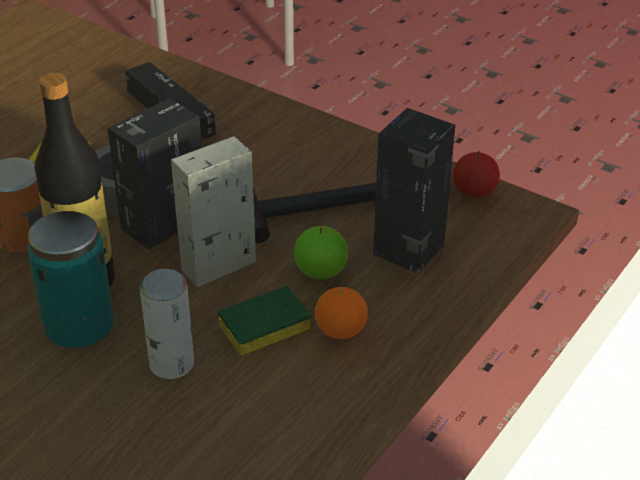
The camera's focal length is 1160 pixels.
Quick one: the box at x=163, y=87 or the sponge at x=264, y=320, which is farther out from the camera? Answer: The more distant is the box.
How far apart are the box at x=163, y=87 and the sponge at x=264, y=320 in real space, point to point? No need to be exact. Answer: Somewhere around 0.5m.
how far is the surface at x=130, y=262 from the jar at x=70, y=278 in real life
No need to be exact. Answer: ~0.2m
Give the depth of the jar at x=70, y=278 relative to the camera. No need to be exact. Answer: Its depth is about 1.3m.
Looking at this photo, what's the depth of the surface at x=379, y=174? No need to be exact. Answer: Somewhere near 1.5m.
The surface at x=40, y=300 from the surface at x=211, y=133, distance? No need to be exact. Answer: Somewhere around 0.5m.
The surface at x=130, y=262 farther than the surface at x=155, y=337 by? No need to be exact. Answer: About 0.2m further away.
